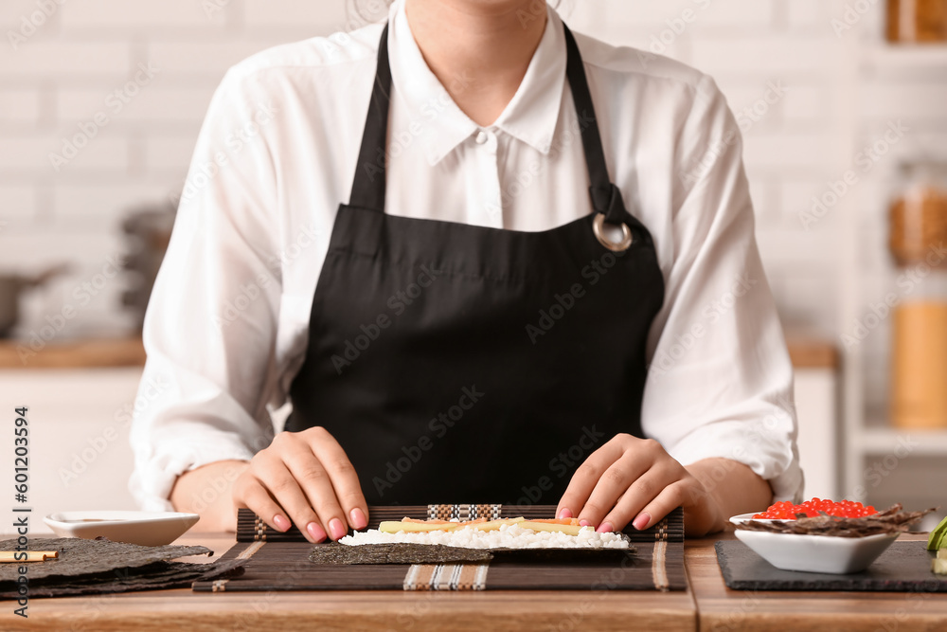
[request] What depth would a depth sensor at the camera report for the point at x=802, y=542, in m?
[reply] 0.852 meters
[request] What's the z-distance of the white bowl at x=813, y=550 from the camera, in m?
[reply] 0.853 meters
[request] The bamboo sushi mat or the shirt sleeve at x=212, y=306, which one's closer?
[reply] the bamboo sushi mat
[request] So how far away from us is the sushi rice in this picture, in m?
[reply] 0.913 meters
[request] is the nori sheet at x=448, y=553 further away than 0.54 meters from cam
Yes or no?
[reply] yes
